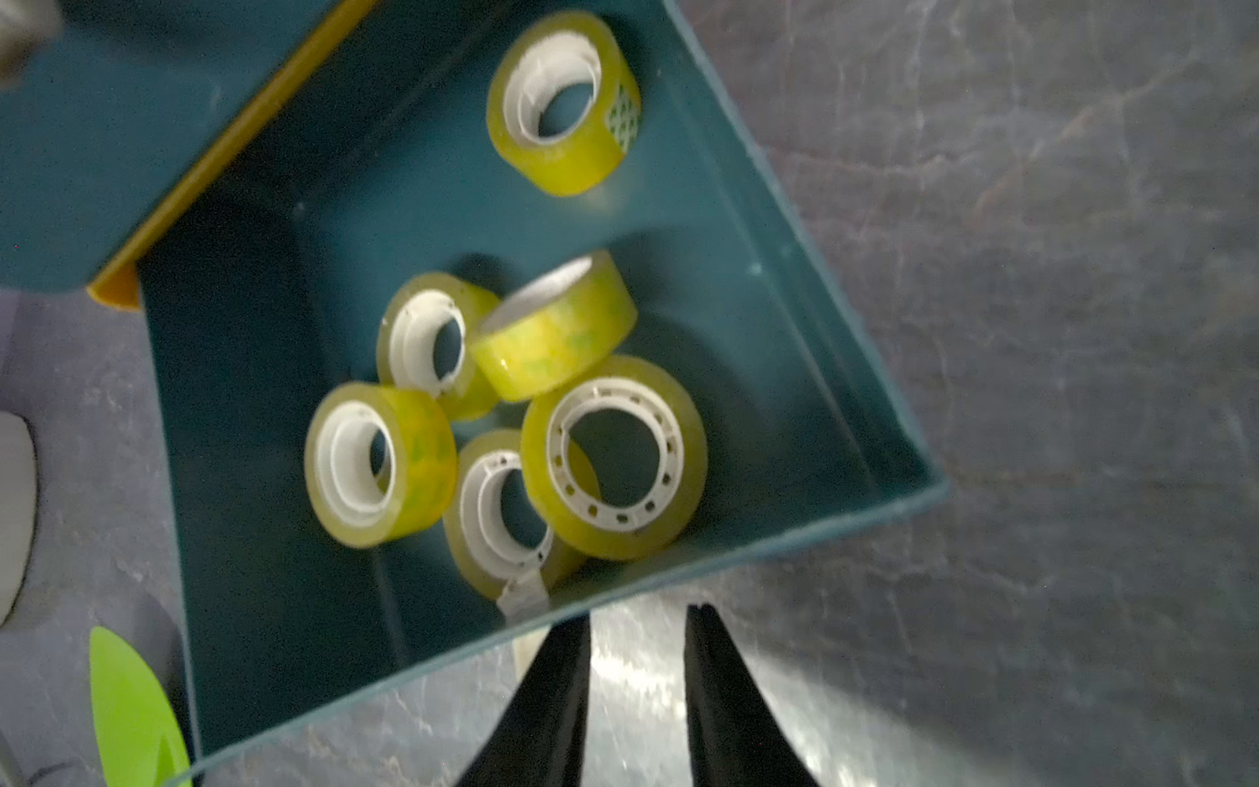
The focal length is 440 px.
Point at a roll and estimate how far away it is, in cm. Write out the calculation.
Pixel: (364, 515)
Opposite edges: (305, 465), (456, 465)
Span in the image = 456 - 305 = 151 px
True span ~ 4.7 cm
Distance from the camera = focal length * true span / span in the image = 440 * 4.7 / 151 = 13.7 cm
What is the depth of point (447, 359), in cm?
16.4
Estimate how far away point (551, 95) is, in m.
0.15
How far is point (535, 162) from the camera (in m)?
0.14
